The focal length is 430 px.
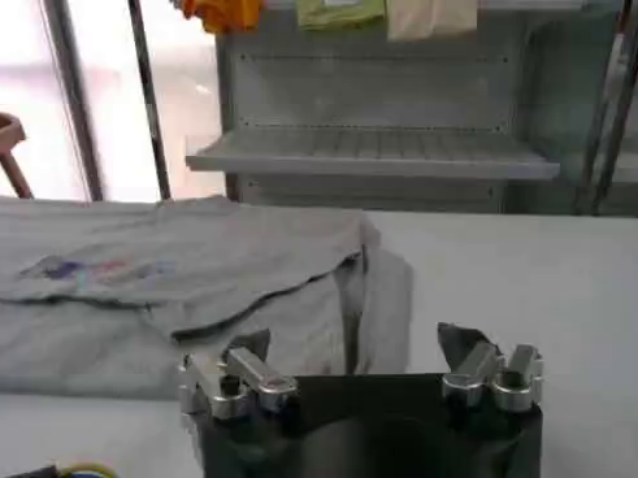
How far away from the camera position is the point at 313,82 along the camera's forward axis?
44.19 inches

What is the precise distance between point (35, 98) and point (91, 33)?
1.167ft

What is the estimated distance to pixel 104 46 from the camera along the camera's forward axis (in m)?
1.46

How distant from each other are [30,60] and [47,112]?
0.565ft

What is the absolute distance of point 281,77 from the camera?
1.13m

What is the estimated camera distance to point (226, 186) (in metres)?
1.34

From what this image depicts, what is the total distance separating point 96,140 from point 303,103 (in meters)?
0.91

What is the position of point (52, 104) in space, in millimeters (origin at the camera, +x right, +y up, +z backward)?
(-949, 479, -1598)

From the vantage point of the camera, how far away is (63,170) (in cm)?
171.3

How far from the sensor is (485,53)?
40.05 inches

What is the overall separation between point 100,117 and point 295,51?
85.4cm

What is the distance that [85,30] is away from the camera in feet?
4.75

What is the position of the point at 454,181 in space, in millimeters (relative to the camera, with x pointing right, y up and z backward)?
(380, 162, -1190)

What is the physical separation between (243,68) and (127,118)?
62.4cm

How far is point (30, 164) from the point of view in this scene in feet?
5.71

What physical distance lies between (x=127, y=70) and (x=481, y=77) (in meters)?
1.13

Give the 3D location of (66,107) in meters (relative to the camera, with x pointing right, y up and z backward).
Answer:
(-0.886, 0.464, -1.575)

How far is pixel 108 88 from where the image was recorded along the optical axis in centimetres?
151.8
